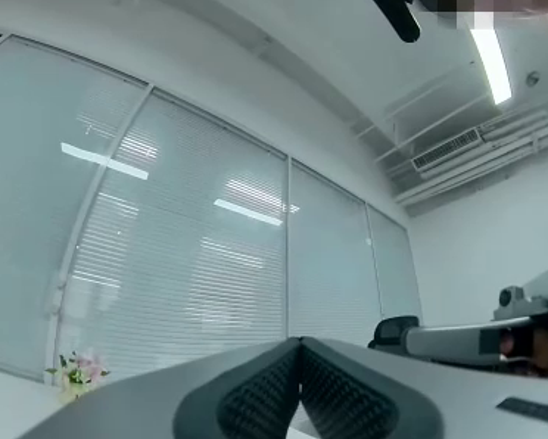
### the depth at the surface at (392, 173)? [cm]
Looks like 297.0 centimetres.

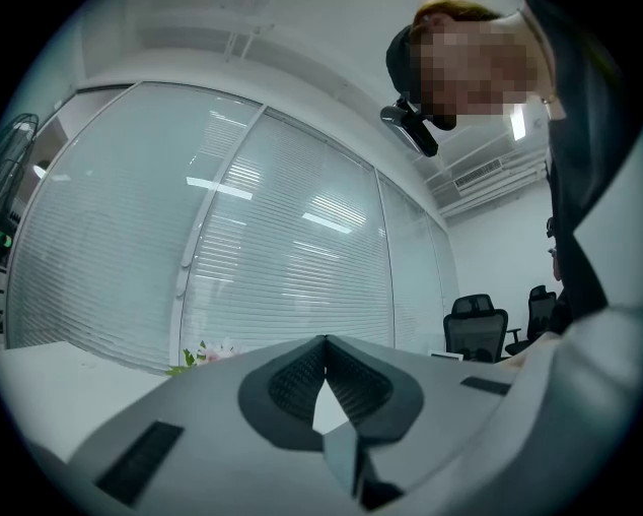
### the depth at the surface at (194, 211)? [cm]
Looks like 46.4 centimetres.

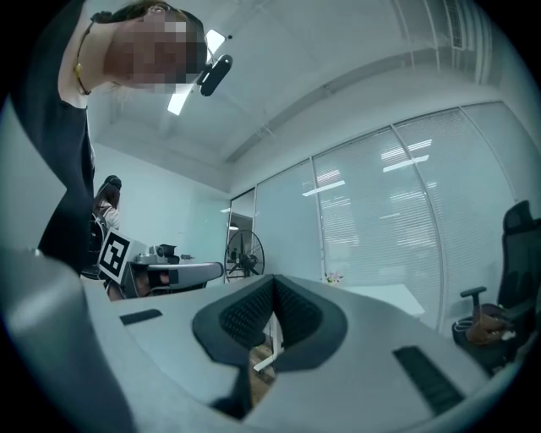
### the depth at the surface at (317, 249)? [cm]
Looks like 123.9 centimetres.

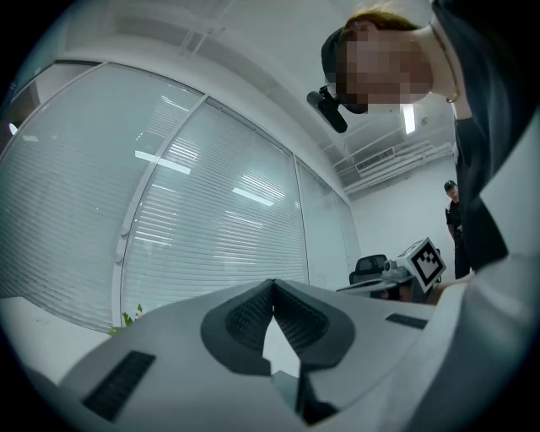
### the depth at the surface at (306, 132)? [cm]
Looks like 219.5 centimetres.

